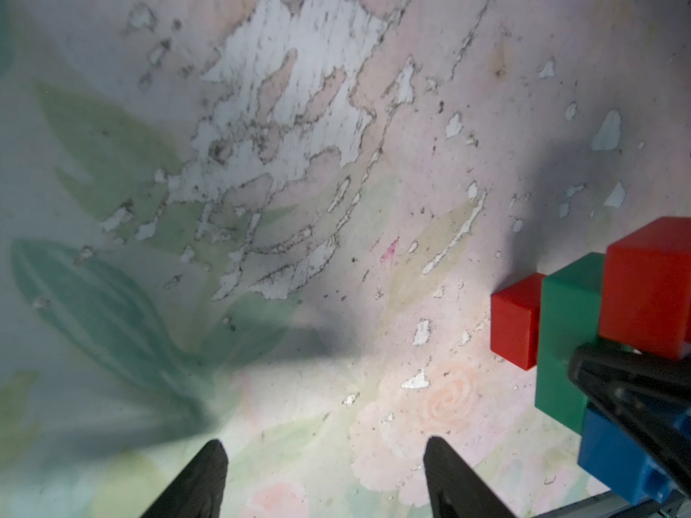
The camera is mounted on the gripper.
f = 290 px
From where the camera stands, is point 481,223 or point 52,347 closer?
Answer:
point 52,347
From where the camera stands, is point 423,102 or point 113,40 closer?
Answer:
point 113,40
From where the camera stands, is point 32,267 or point 249,364 closer?
Answer:
point 32,267
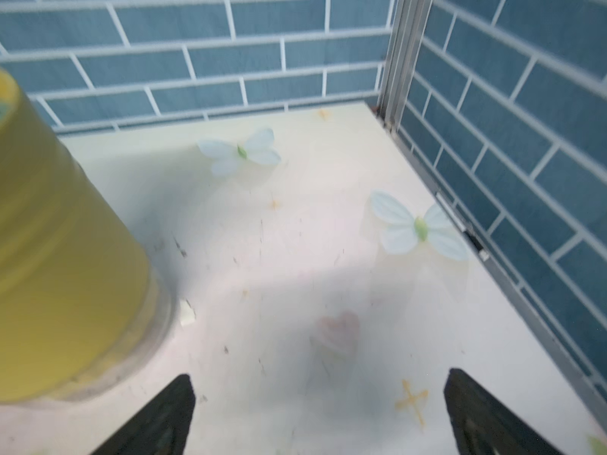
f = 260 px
From where the camera stands, is the yellow cup @ 24,251 or point 146,374 closer?
Answer:
the yellow cup @ 24,251
From where the camera stands, is point 533,323 or point 606,312 closer?
Answer:
point 606,312
From where the camera stands, is point 354,234 or point 354,126 closer?
Answer:
point 354,234
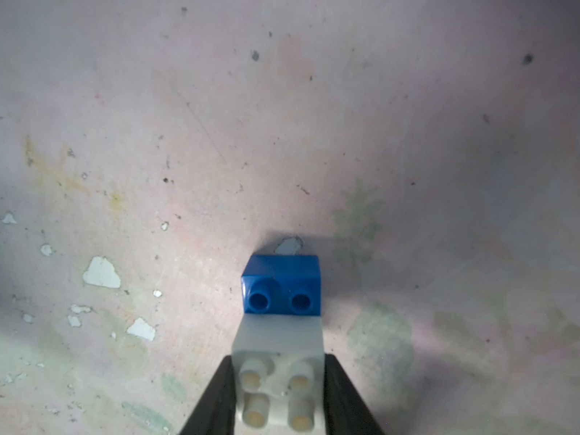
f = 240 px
From where the camera stands, is point 396,213 or the white brick @ 280,335 closer?
Answer:
the white brick @ 280,335
From where the camera stands, is point 374,169 or point 409,382 closer?
Answer:
point 374,169
From where the camera stands, is point 269,94 or point 99,371 closer?
Answer:
point 269,94
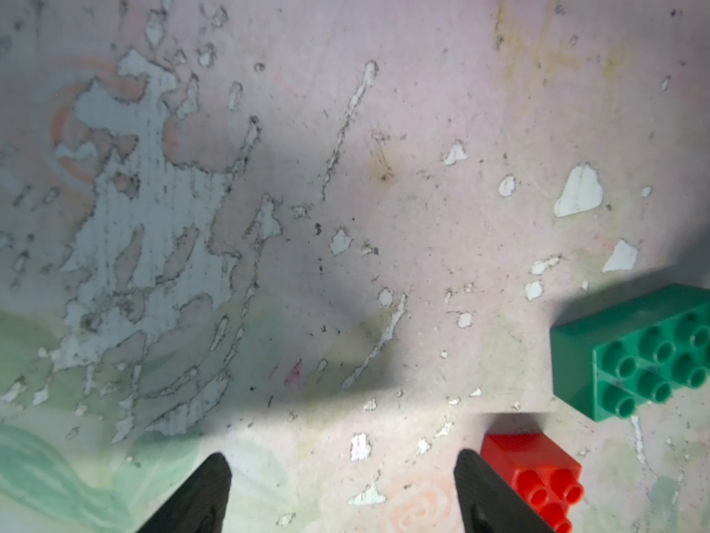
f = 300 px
From where the camera stands, is point 680,83 or the bare floral mat @ 340,184 closer?
Answer:
the bare floral mat @ 340,184
